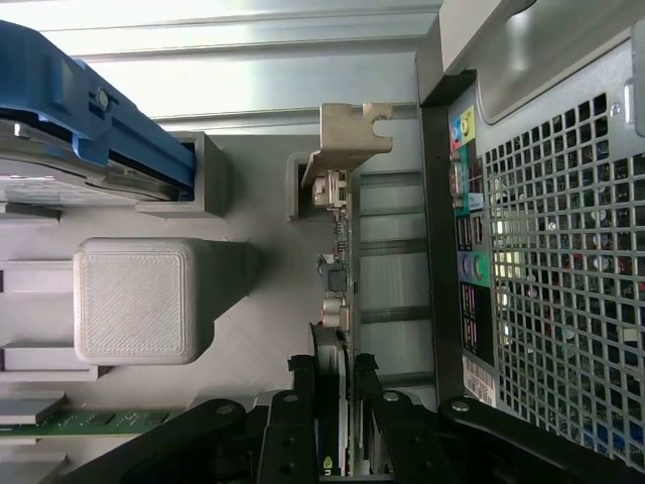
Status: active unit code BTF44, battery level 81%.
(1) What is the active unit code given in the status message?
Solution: The active unit code is BTF44.
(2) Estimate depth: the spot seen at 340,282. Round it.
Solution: 16 centimeters
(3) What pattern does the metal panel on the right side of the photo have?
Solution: The metal panel has a grid of square perforations.
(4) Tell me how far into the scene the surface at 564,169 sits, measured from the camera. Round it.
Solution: 12 centimeters
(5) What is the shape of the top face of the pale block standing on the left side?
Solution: The top face is a square with rounded corners.
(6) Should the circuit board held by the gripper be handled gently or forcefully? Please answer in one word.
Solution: Gently
